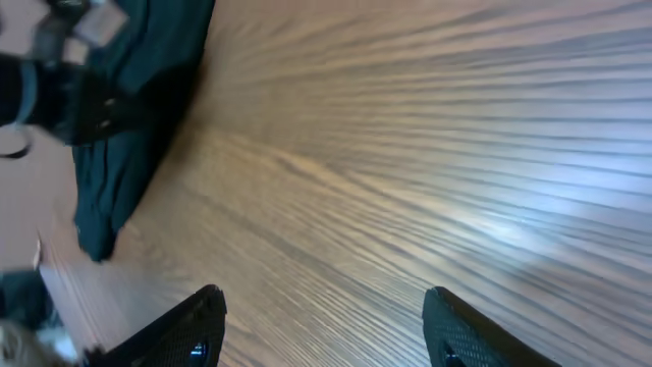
camera to pixel column 345, row 98 distance pls
Give it in centimeters. Roughly 26.1 centimeters
Guess how far the shirt seen at column 124, row 171 is from the lens. Give it in centimeters. Roughly 46.7 centimeters
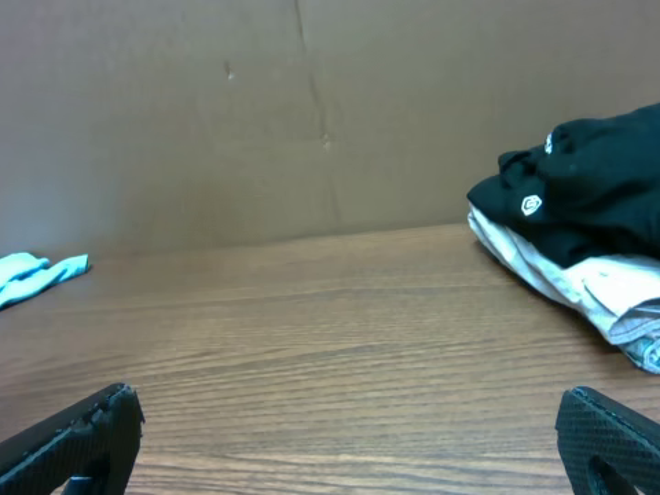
camera to the plain brown wall seen at column 120, row 110 distance pls
Give it in centimeters. Roughly 60.7 centimeters
Guess how far pixel column 439, row 475 is from the lens. Give it in centimeters. Roughly 28.1 centimeters
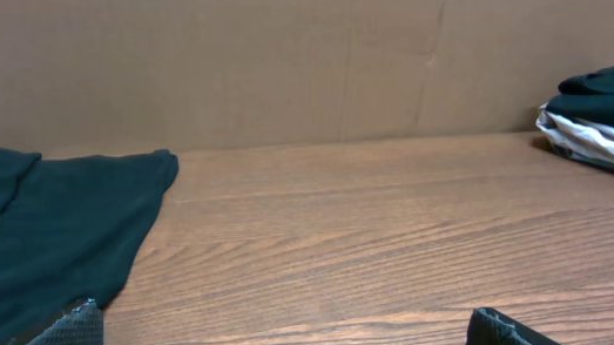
camera to pixel column 438, row 66 distance pls
Give it in centimeters. Roughly 64.1 centimeters
Guess how far the black shirt seen at column 17, row 228 is from the lens. Give it in centimeters. Roughly 37.3 centimeters
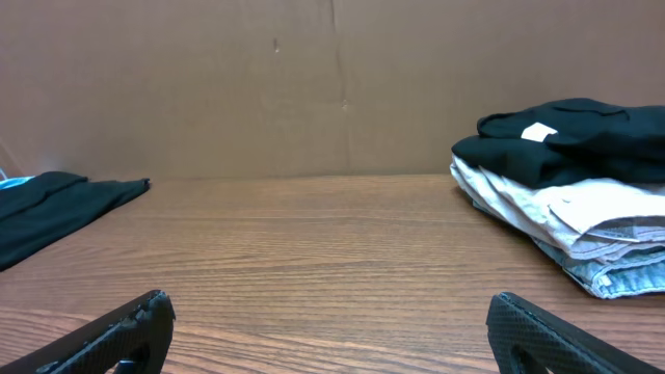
camera to the brown cardboard wall seen at column 311, row 84 distance pls
Give it in centimeters. Roughly 58.3 centimeters
Guess how far pixel column 397, row 106 is from the lens. Give it in centimeters. Roughly 57.8 centimeters
